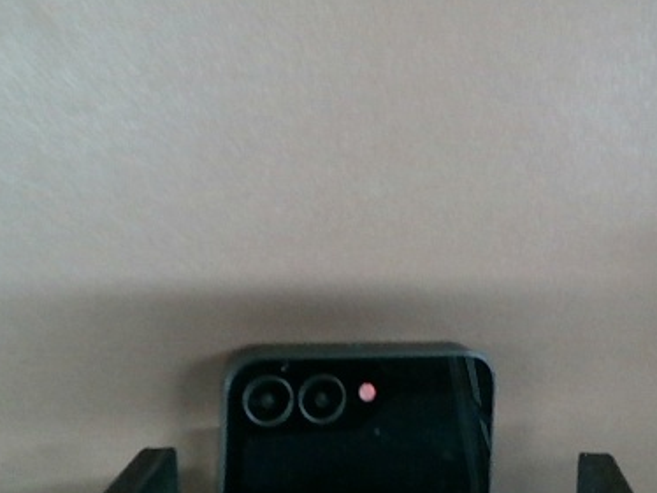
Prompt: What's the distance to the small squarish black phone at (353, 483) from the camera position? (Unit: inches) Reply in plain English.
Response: The camera is separated from the small squarish black phone at (353, 483) by 6.5 inches.

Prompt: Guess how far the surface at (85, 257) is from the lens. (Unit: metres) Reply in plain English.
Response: The estimated depth of the surface at (85, 257) from the camera is 0.171 metres.

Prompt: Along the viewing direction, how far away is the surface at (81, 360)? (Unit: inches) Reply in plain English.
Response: The camera sees the surface at (81, 360) at a depth of 6.8 inches.

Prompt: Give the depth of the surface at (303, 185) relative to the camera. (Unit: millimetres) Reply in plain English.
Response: In camera coordinates, the surface at (303, 185) has a depth of 180 millimetres.

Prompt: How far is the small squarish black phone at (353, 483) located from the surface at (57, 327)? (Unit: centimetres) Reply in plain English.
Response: The actual distance between the small squarish black phone at (353, 483) and the surface at (57, 327) is close to 7.9 centimetres.

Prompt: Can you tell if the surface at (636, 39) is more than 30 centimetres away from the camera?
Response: no

